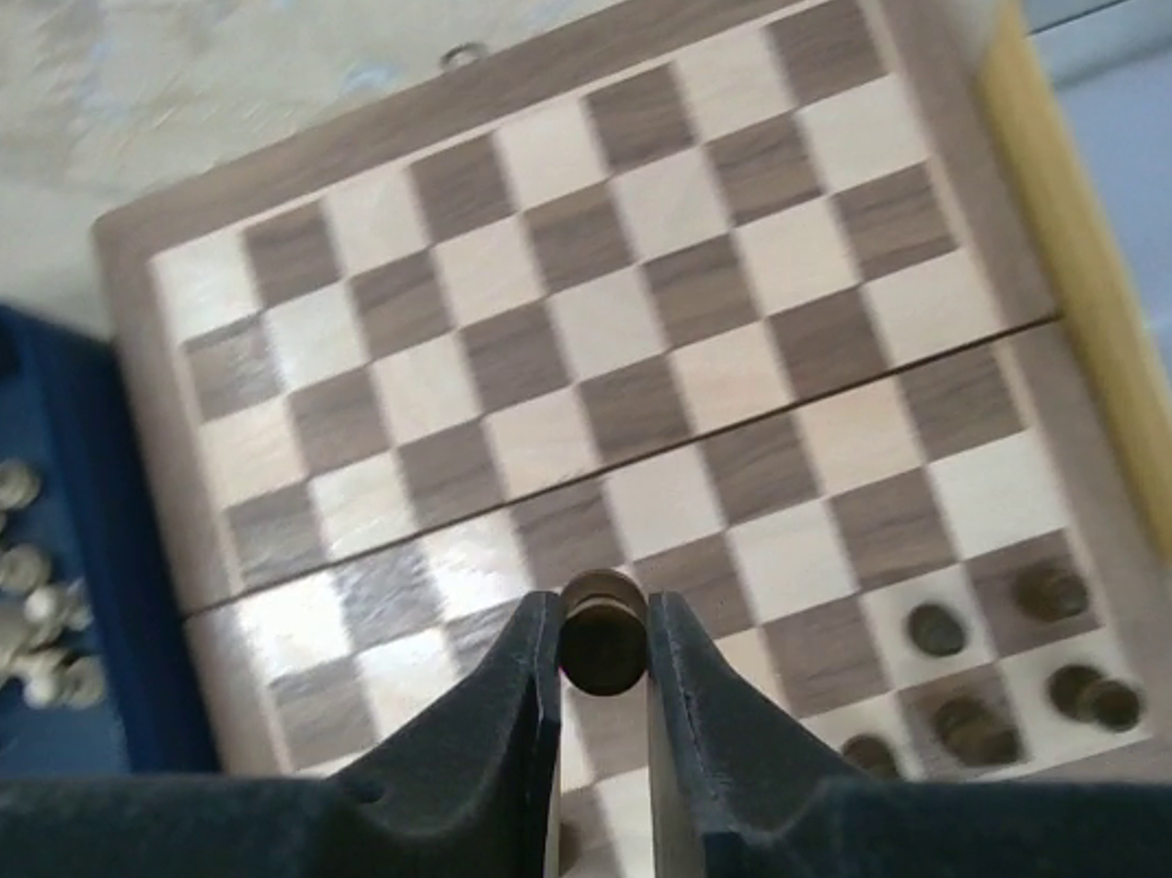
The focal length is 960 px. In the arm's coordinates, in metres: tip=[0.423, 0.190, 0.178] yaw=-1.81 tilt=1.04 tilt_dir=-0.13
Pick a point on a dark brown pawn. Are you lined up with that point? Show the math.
Dark brown pawn: pixel (1092, 697)
Where the gripper would land if it went straight down: (605, 611)
Offset right in the picture ~ 0.103 m
Offset up in the picture ~ -0.019 m
Picture right, in the arm's axes = (cos(yaw), sin(yaw)) = (cos(-1.81), sin(-1.81)) = (-0.237, -0.972)
Picture up, in the arm's axes = (-sin(yaw), cos(yaw)) = (0.972, -0.237)
Move = offset right * picture right + offset up * picture up = 0.103 * (-0.237, -0.972) + (-0.019) * (0.972, -0.237) = (-0.043, -0.096) m
Target = tip + move = (0.423, 0.190) + (-0.043, -0.096) = (0.380, 0.094) m
Distance to move = sqrt((-0.043)**2 + (-0.096)**2) = 0.105 m
Lined up (within 0.02 m)? 0.105 >= 0.02, so no
